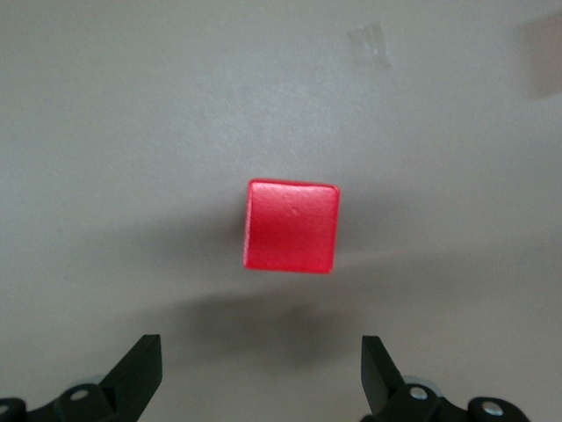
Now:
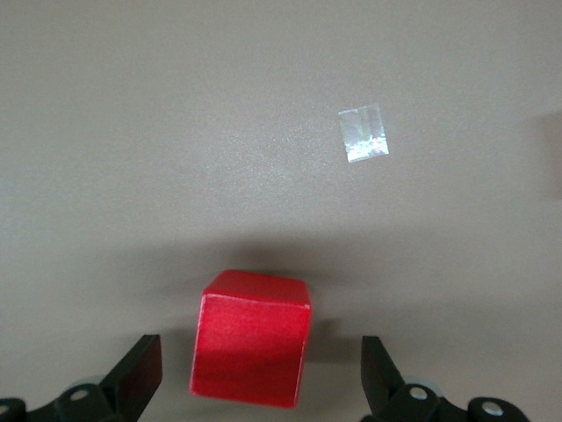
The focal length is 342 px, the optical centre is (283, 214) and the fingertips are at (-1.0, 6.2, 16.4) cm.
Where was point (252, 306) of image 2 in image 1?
[291, 190]
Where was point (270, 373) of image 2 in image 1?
[308, 246]
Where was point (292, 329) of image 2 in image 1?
[325, 208]
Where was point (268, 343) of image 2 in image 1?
[305, 221]
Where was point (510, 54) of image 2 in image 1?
out of view
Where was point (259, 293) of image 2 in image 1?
[294, 182]
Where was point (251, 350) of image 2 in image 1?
[292, 227]
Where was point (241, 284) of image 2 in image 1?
[279, 178]
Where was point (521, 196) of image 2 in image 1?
[506, 98]
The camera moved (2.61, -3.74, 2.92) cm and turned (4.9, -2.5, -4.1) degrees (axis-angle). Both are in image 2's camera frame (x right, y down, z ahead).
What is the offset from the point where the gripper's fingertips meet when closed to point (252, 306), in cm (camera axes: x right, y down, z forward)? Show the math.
Same point in image 1: (291, 190)
Lens distortion: small
Corrected for the turn = (291, 190) rotated by (-4.9, 2.5, 4.1) degrees = (307, 220)
Disparity in y = 220 - 306 = -86 px
Pixels from centre = 220 - 214 = 6 px
Depth = (focal length × move down - pixels from centre × move ahead) / disparity = (342 × (-3.74) - 6 × 2.92) / (-86) = (-1279.08 - 17.52) / (-86) = -1296.6 / (-86) = 15.1 cm
Right of the camera = (x - centre x) × depth / focal length = (252 - 283) × 15.1 / 342 = -1.4 cm
Down from the camera = (y - centre y) × depth / focal length = (306 - 214) × 15.1 / 342 = 4.1 cm
Offset = (right, down, depth) - fingertips = (-1.4, 4.1, 15.1) - (-1.0, 6.2, 16.4) = (-0.4, -2.1, -1.3) cm
Would the fingertips close on that exact spot? no
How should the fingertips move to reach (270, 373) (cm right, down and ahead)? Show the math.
Same point in image 1: (308, 246)
Lens distortion: small
Corrected for the turn = (308, 246) rotated by (-4.9, 2.5, 4.1) degrees = (320, 278)
Disparity in y = 278 - 373 = -95 px
Pixels from centre = 278 - 214 = 64 px
Depth = (focal length × move down - pixels from centre × move ahead) / disparity = (342 × (-3.74) - 64 × 2.92) / (-95) = (-1279.08 - 186.88) / (-95) = -1465.96 / (-95) = 15.4 cm
Right of the camera = (x - centre x) × depth / focal length = (270 - 283) × 15.4 / 342 = -0.6 cm
Down from the camera = (y - centre y) × depth / focal length = (373 - 214) × 15.4 / 342 = 7.2 cm
Offset = (right, down, depth) - fingertips = (-0.6, 7.2, 15.4) - (-1.0, 6.2, 16.4) = (0.4, 1.0, -1.0) cm
Would the fingertips close on that exact spot? yes
